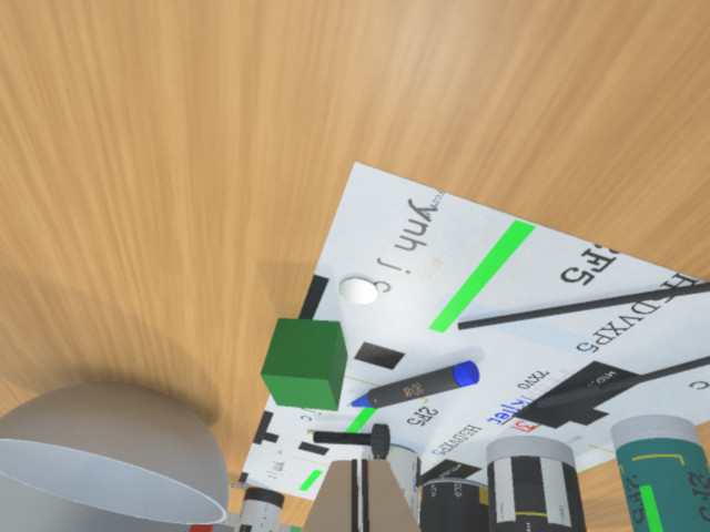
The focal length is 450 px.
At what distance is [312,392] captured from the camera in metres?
0.249

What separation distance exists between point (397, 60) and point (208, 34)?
2.49 inches

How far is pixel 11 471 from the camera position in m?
0.382

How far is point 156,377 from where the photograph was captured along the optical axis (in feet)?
1.175

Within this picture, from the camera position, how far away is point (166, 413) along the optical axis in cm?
34.0

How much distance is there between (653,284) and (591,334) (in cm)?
4.4

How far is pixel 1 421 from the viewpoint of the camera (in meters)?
0.314

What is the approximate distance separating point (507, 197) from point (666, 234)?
6.6 cm

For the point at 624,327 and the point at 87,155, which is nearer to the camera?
the point at 87,155

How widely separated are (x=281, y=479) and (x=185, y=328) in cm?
30.2

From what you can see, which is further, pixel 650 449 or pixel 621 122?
pixel 650 449

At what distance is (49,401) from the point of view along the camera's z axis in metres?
0.319

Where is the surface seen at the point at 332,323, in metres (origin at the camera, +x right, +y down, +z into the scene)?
(-0.013, 0.033, 0.260)

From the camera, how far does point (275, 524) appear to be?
1.784ft

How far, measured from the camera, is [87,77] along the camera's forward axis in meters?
0.167

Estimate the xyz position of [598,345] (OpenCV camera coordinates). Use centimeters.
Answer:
(13.0, 4.2, 24.0)

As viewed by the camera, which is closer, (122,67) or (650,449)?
(122,67)
